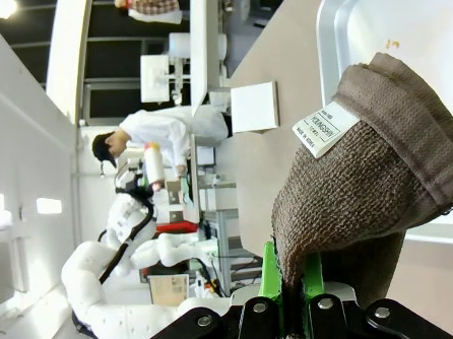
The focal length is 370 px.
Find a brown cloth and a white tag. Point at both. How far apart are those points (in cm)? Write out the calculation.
Brown cloth: pixel (403, 165), depth ≈ 12.0 cm
White tag: pixel (324, 126), depth ≈ 13.3 cm
Offset across the image ≈ 2.9 cm
Depth offset = 13.3 − 12.0 = 1.3 cm
Total distance = √(offset across the image² + depth offset²) = √(2.9² + 1.3²) = 3.2 cm
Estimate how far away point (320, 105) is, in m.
0.638
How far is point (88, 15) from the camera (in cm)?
524.0
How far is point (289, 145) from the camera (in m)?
0.779
